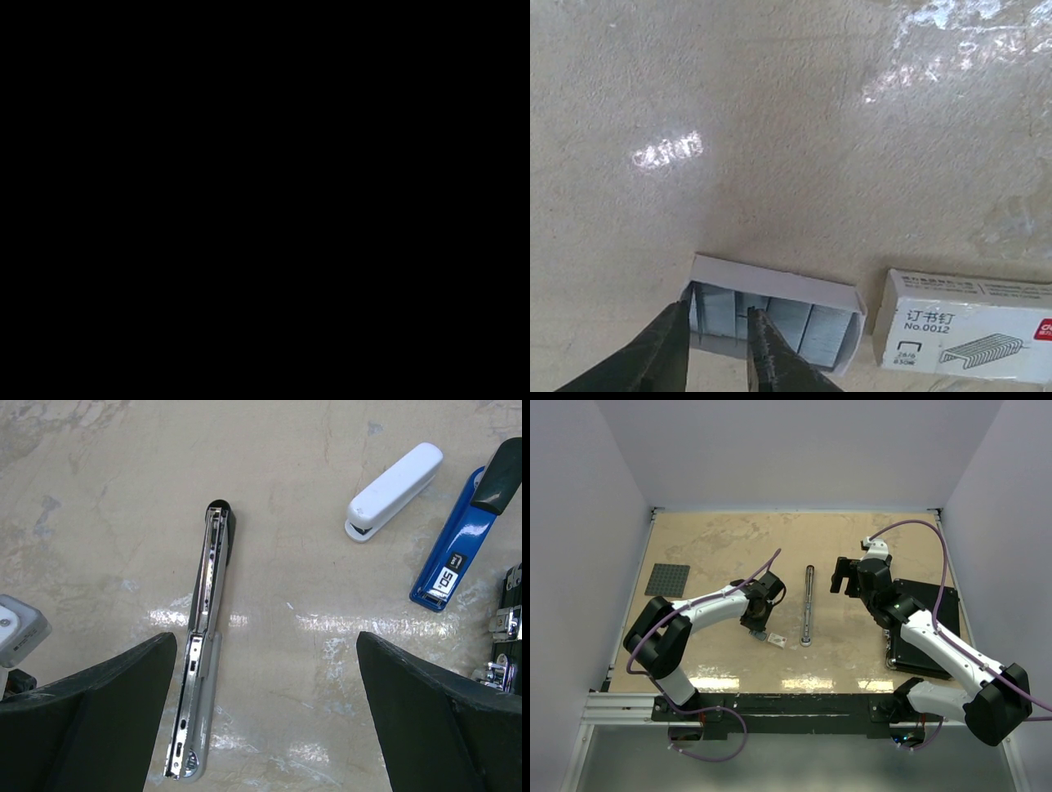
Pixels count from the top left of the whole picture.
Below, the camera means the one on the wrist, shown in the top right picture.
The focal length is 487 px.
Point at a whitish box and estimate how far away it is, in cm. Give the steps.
Location: (979, 325)
Endpoints: (975, 379), (984, 278)
Size in the image = √((984 - 975)² + (379 - 278)²) = 101 px
Actual size ≈ 3.2 cm
Depth = focal length × actual size / size in the image = 487 × 3.2 / 101 = 15.4 cm
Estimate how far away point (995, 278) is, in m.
0.151
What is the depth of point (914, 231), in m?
0.146
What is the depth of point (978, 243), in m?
0.145
